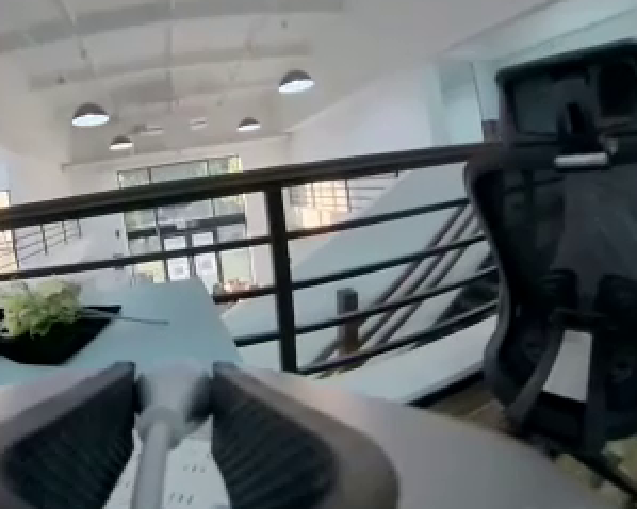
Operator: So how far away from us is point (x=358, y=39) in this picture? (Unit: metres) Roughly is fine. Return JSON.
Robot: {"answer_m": 4.4}
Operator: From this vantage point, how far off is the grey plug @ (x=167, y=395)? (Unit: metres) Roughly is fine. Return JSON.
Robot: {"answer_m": 0.1}
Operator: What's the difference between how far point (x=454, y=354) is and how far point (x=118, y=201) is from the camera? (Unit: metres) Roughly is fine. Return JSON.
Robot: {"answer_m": 0.8}
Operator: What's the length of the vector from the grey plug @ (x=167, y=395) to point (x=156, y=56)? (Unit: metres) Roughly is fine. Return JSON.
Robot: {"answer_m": 5.6}
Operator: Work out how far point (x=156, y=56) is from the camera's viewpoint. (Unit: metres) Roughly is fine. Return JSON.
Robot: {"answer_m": 4.0}
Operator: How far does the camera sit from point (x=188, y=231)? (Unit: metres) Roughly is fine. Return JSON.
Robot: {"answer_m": 6.7}
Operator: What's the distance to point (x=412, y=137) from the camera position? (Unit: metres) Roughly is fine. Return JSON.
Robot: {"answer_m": 4.4}
